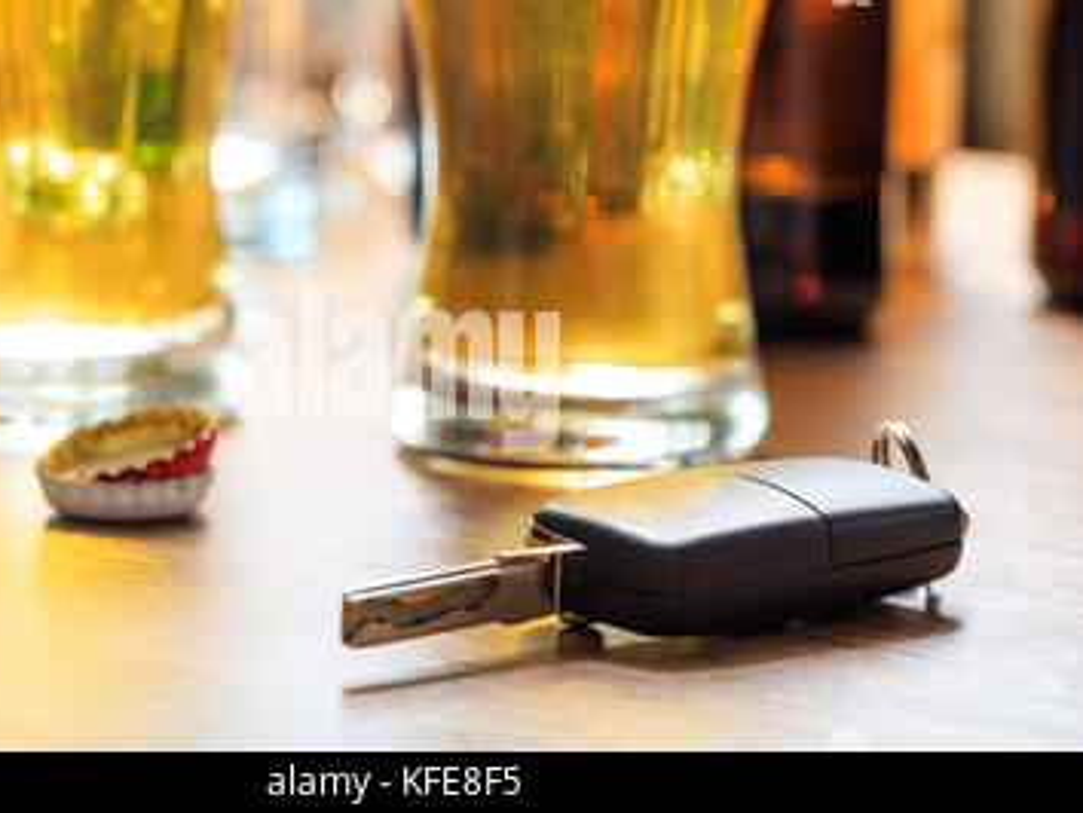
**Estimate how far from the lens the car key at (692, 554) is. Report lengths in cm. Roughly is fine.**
About 52 cm.

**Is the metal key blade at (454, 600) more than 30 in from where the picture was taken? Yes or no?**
No.

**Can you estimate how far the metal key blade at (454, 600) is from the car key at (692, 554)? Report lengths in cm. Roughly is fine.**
Looks like 4 cm.

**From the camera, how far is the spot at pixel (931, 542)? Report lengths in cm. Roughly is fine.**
55 cm from the camera.

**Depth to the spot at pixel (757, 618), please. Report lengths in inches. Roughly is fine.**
The spot at pixel (757, 618) sits about 21 in away.

